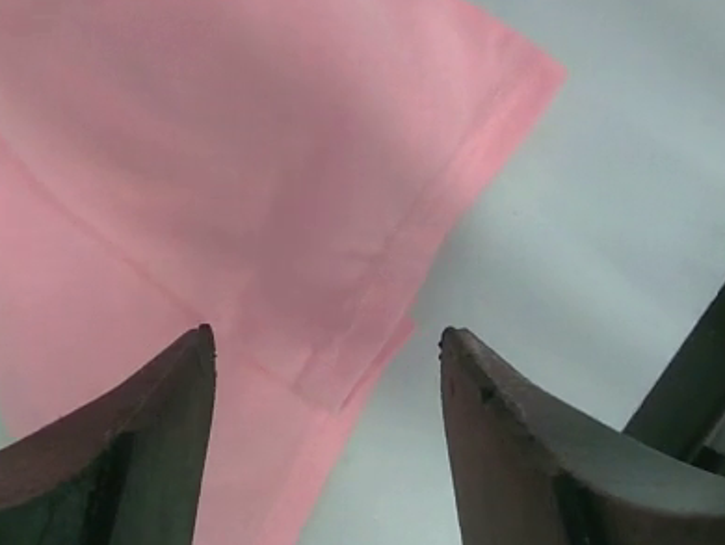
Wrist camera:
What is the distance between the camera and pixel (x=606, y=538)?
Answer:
approx. 6.6 centimetres
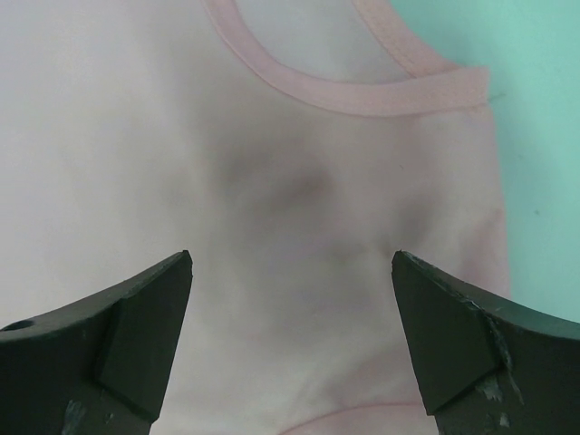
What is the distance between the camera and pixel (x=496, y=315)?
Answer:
approx. 7.9 centimetres
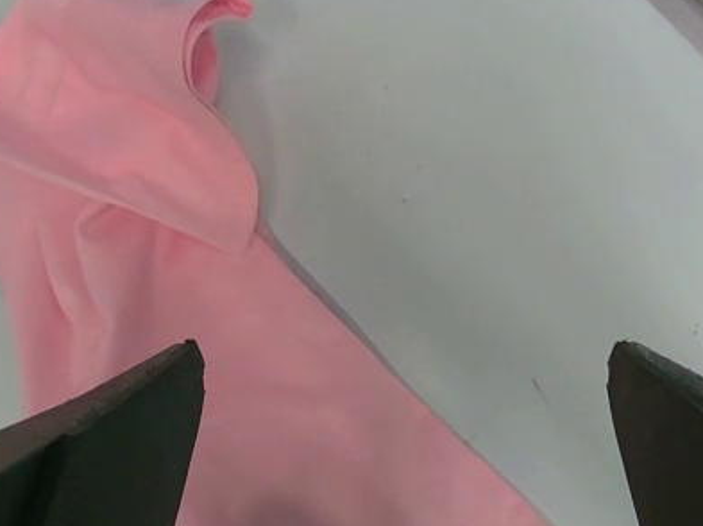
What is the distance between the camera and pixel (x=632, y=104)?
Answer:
approx. 32.3 centimetres
